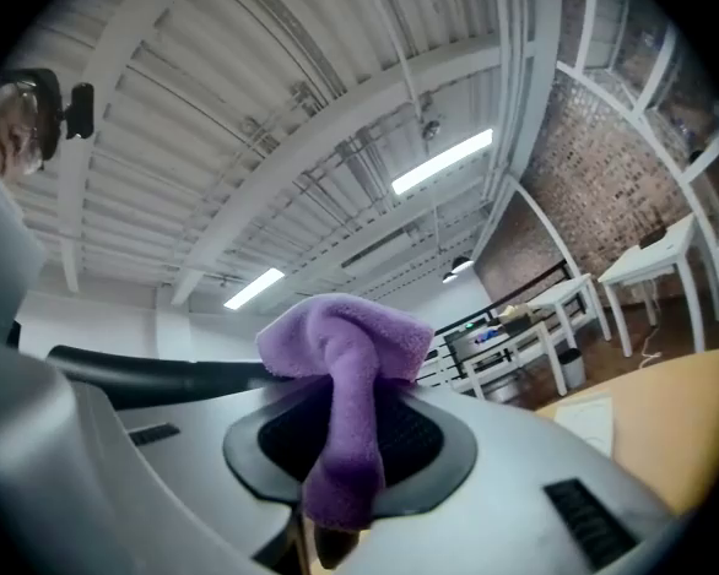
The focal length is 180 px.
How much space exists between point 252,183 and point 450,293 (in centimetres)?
562.4

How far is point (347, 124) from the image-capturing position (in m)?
1.124

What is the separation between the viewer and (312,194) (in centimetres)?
202.7

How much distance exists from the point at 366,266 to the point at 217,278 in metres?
2.803

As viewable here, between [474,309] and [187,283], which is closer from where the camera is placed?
[187,283]

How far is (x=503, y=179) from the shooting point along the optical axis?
7.526 ft

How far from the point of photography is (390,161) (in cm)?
195.9

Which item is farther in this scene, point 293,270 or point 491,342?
point 293,270

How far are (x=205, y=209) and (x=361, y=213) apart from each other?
2077 mm

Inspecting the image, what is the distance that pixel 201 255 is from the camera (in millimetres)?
1718

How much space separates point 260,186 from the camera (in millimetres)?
1349

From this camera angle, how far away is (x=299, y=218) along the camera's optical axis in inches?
91.46

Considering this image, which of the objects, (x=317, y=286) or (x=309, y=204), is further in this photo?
(x=317, y=286)

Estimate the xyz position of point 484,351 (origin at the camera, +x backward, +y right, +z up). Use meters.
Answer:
(-1.283, 1.000, -0.514)

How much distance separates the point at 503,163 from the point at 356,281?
403.0 centimetres

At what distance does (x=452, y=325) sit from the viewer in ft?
8.147

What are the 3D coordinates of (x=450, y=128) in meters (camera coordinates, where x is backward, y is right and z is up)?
(-1.676, 1.130, 1.931)

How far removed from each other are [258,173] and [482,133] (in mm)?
2157

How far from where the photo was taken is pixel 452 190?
2.507 m

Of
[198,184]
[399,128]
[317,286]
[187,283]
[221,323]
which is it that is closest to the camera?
[198,184]

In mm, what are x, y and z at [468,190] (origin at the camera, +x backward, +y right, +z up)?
(-2840, 1984, 1749)

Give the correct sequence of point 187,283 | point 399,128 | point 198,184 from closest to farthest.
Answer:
point 198,184, point 399,128, point 187,283

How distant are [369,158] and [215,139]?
5.175 ft
